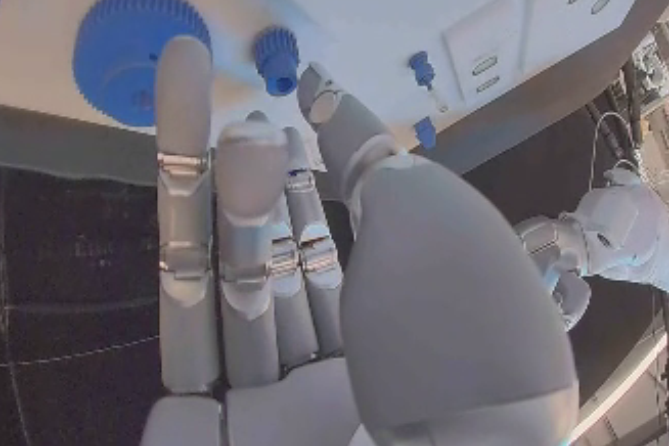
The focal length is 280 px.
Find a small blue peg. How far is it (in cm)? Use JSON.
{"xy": [277, 52], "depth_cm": 11.4}
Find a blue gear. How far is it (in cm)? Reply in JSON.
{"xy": [142, 52], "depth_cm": 7.7}
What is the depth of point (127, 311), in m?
0.49
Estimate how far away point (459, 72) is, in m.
0.21
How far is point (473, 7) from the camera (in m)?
0.16
